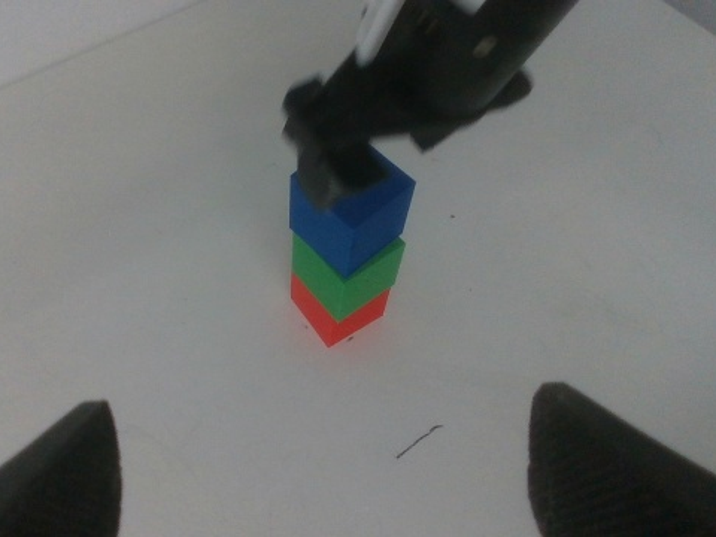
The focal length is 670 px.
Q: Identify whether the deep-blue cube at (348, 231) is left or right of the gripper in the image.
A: Right
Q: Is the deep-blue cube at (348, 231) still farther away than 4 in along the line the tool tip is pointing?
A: Yes
